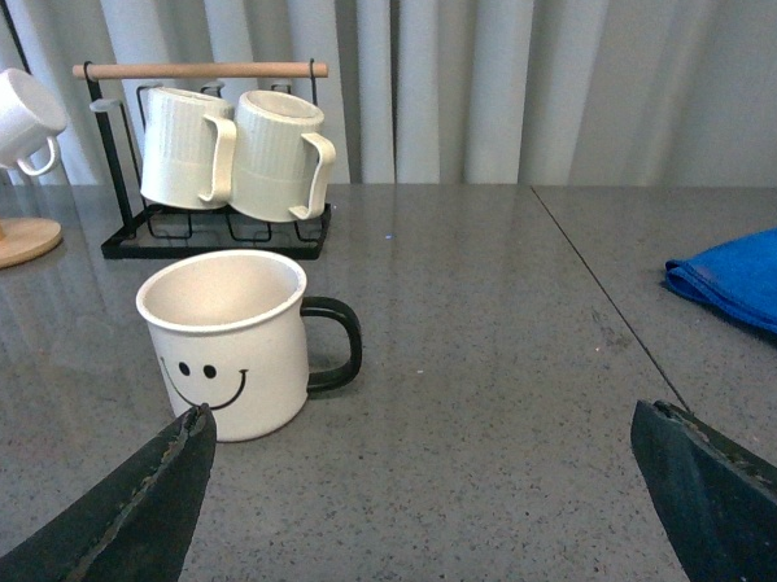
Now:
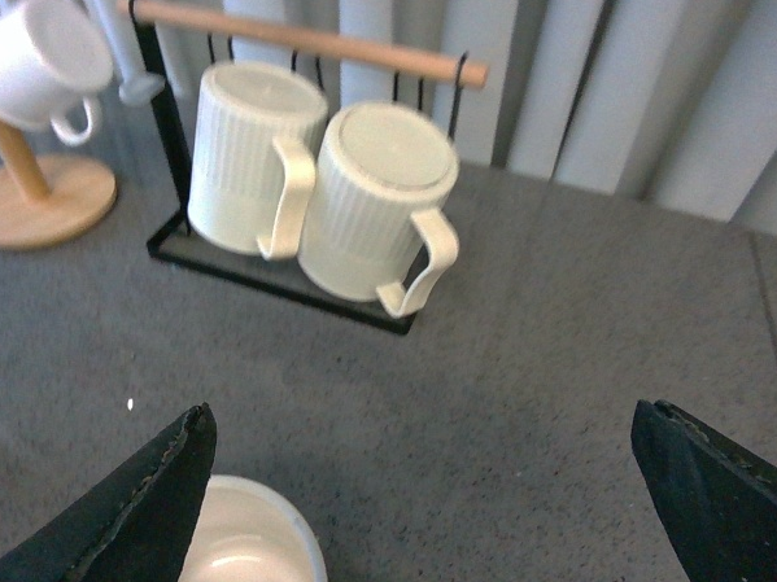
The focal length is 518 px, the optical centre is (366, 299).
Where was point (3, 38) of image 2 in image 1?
out of view
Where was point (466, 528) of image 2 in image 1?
[389, 324]
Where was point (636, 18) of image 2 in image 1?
[413, 60]
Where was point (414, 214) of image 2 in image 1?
[303, 134]
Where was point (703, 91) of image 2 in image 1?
[469, 102]
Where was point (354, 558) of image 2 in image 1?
[317, 350]
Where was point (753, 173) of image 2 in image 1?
[516, 146]
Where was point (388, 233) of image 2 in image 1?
[290, 153]
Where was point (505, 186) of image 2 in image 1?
[364, 189]
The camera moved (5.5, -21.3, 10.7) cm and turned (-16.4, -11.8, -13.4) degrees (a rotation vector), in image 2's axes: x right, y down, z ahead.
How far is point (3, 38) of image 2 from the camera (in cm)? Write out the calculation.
Same point in image 1: out of view, so can't triangulate
Depth ≈ 33.7 cm
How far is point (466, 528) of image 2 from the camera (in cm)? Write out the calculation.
Same point in image 1: (389, 324)
Lens distortion: small
With the camera's turn undone = (389, 324) rotated by (16.4, 11.8, 13.4) degrees = (511, 191)
Shift in y = 191 - 528 = -337 px
Pixels from centre = 191 - 299 = -108 px
Depth = (focal length × move down - pixels from centre × move ahead) / shift = (518 × (-21.3) - (-108) × 10.7) / (-337) = (-11033.4 - (-1155.6)) / (-337) = -9877.8 / (-337) = 29.3 cm
